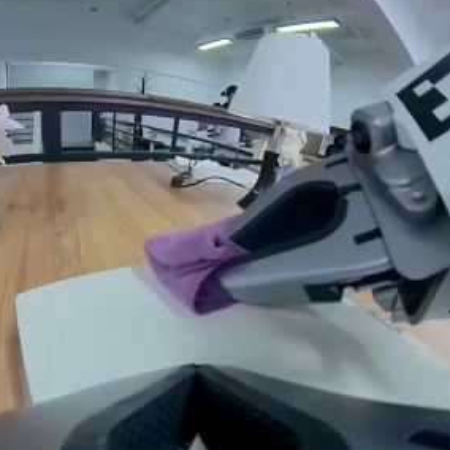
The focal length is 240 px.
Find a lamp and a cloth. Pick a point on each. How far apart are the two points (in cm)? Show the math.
Lamp: at (284, 86), depth ≈ 37.3 cm
Cloth: at (186, 260), depth ≈ 15.4 cm
Offset in the image plane ≈ 34.3 cm
Depth offset = 37.3 - 15.4 = 21.9 cm
Total distance = √(offset in the image plane² + depth offset²) = √(34.3² + 21.9²) = 40.7 cm
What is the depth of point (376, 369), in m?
0.126
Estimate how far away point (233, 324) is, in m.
0.151
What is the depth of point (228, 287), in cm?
14.4
